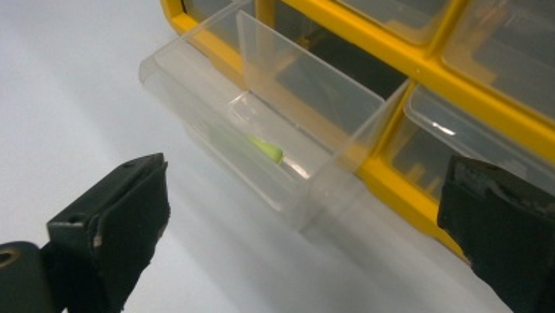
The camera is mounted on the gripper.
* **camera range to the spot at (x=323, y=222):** 24 centimetres.
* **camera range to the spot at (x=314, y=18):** 19 centimetres.
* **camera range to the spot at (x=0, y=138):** 27 centimetres.
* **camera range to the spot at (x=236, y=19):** 21 centimetres.
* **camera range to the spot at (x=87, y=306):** 6 centimetres.
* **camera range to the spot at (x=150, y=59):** 18 centimetres.
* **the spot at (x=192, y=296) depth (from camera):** 21 centimetres.
